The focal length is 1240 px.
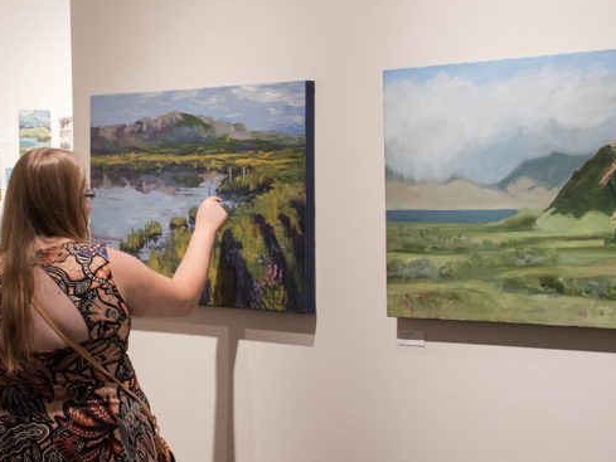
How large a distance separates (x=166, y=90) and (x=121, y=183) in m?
0.34

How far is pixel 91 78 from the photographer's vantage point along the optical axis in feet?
13.9

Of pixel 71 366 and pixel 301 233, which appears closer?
pixel 71 366

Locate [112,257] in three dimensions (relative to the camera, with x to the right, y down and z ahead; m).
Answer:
(-0.46, 0.06, 2.91)

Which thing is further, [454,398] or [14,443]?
[454,398]

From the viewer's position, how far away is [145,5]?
4079 mm

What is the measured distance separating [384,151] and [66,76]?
13.9 feet

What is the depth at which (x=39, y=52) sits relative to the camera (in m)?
7.26

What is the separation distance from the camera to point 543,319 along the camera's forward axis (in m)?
3.24

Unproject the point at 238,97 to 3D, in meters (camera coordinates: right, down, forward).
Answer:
(-0.21, -0.41, 3.82)

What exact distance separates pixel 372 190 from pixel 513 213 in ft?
1.53

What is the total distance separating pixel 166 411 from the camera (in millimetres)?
4114

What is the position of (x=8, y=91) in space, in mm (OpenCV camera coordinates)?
(-1756, -821, 7145)

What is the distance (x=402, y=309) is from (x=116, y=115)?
124 centimetres

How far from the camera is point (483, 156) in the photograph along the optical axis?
3.33 m

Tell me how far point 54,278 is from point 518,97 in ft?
4.24

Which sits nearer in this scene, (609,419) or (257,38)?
(609,419)

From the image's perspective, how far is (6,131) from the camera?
23.5 ft

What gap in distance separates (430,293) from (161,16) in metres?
1.34

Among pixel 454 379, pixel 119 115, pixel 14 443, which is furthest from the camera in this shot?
pixel 119 115

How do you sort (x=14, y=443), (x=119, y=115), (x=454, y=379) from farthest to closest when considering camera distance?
(x=119, y=115)
(x=454, y=379)
(x=14, y=443)

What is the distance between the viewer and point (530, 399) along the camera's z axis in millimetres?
3323

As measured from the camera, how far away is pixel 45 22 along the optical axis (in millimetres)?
7268
